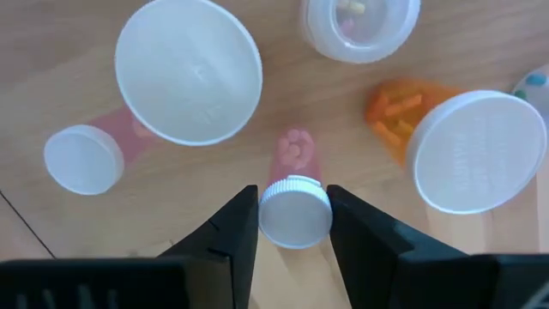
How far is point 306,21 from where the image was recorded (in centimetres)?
13.9

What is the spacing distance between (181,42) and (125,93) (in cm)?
2.4

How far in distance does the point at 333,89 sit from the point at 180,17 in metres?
0.094

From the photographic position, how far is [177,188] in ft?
0.582

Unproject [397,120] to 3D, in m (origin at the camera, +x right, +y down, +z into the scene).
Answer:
(0.059, -0.017, 0.132)

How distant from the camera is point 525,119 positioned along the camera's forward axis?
0.092 metres

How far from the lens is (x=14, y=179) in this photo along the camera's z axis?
0.584 feet

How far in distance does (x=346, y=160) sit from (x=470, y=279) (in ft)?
0.419

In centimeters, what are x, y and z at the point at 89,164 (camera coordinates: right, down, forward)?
(-7.5, 0.4, 11.4)

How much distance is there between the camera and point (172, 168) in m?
0.172

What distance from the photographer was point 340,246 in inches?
3.65

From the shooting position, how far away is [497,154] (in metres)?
0.096

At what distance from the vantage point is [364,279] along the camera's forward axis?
0.077 m

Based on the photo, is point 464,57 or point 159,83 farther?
point 464,57

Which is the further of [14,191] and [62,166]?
[14,191]

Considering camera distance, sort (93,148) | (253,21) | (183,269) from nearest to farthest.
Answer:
(183,269) < (93,148) < (253,21)

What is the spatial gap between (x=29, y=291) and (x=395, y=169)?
17.0 centimetres

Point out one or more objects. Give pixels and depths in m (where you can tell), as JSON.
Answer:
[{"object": "wide-capped pink bottle", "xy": [190, 73], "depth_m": 0.085}, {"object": "small pink medicine bottle", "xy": [295, 163]}]
